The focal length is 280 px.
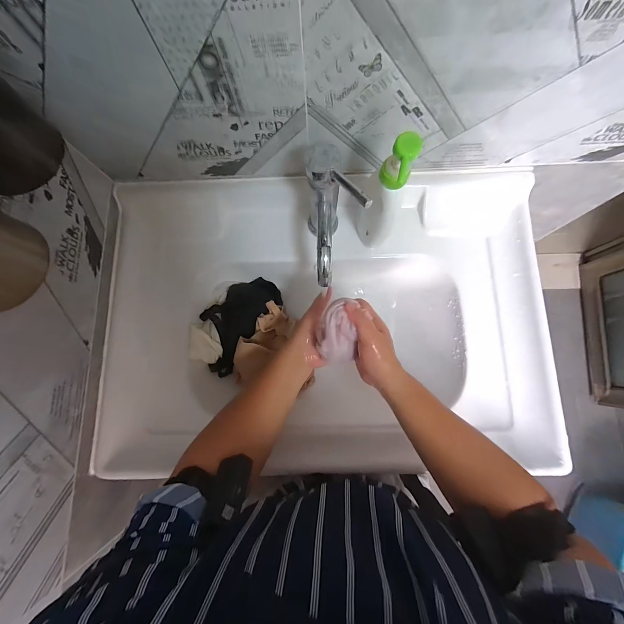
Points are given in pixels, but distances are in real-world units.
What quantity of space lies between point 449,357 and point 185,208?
0.537 metres

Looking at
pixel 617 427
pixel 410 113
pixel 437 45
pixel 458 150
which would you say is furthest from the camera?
pixel 617 427

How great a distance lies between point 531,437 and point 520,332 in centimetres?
16.0

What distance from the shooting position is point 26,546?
336 mm

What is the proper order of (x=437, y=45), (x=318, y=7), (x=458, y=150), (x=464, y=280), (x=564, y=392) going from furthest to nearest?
(x=564, y=392) → (x=464, y=280) → (x=458, y=150) → (x=437, y=45) → (x=318, y=7)

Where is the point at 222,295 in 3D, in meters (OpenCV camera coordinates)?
(-0.170, -0.032, 0.540)

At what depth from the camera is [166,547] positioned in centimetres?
23.1

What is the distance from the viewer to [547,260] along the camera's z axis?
4.628 feet

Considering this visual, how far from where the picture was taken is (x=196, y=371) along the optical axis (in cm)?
50.1

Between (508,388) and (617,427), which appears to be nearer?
(508,388)

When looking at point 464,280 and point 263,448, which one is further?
point 464,280

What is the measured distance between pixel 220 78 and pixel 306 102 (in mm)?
100

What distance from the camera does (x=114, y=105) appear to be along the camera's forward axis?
14.07 inches

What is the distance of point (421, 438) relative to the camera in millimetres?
335

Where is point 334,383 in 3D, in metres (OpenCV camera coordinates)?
(0.046, 0.144, 0.570)

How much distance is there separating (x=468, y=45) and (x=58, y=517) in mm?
740

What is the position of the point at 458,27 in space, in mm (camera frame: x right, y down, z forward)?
(141, -274, 272)

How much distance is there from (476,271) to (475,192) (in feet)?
0.456

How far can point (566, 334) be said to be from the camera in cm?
135.5

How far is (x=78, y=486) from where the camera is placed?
40.9 cm

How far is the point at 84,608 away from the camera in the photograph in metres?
0.180

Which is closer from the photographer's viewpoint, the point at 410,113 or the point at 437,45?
the point at 437,45

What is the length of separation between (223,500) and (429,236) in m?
0.497
